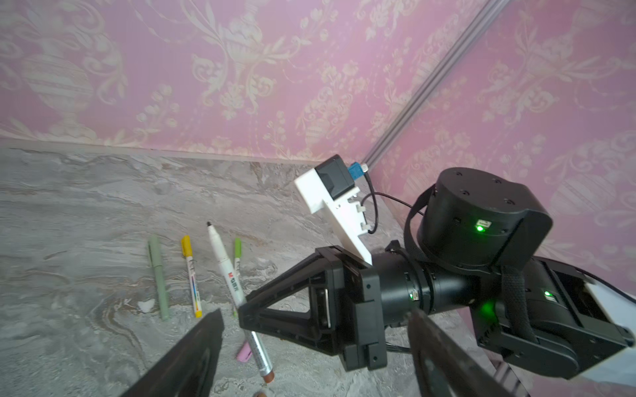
[request] Which one is less deep in the scene, the point at (223, 358) or the point at (436, 127)?
[reply] point at (223, 358)
[request] Determine the distance from the point at (565, 146) to the point at (317, 89). Report lengths in cm. Round it. Just the number.
[reply] 62
[request] What's the range from the camera to the point at (341, 44)? Report lengths in cm. Round it. Just the number.
[reply] 54
[request] Work out whether the point at (317, 89) or the point at (150, 44) is the more distant one.
[reply] point at (317, 89)
[request] What distance is the point at (565, 146) from the camera at? Report lengths in cm. Round it. Just the number.
[reply] 53
